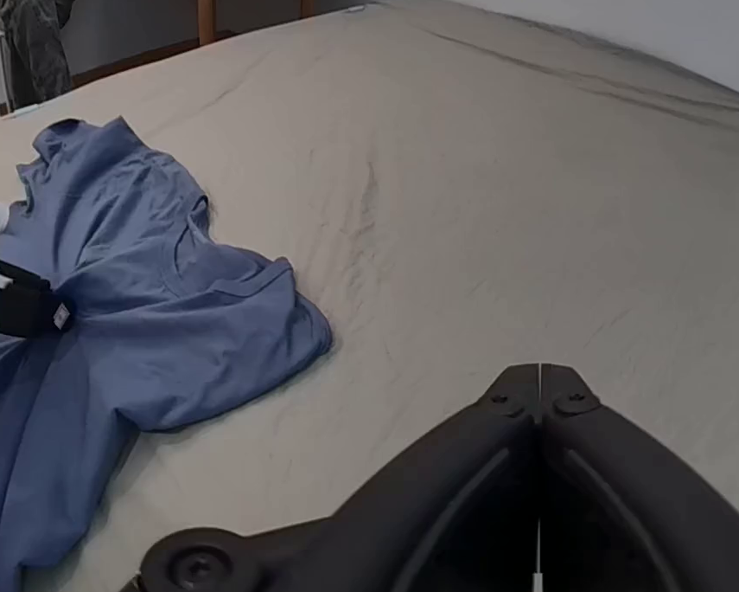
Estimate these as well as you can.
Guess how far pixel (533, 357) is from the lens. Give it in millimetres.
432 millimetres
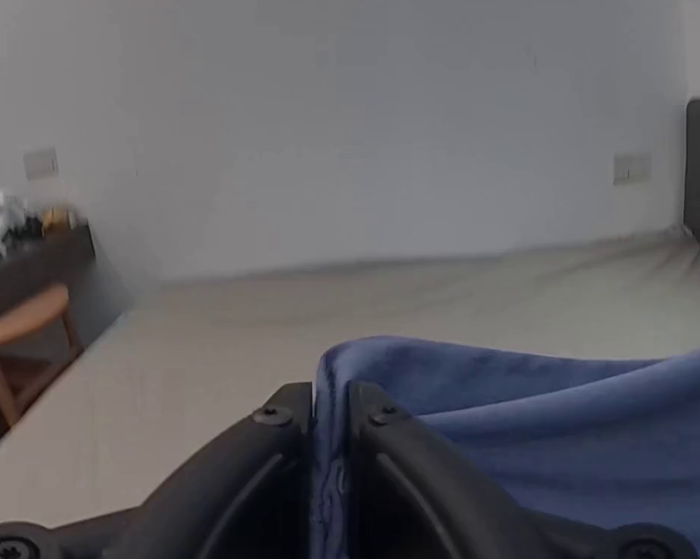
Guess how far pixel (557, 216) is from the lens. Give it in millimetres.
1377 millimetres
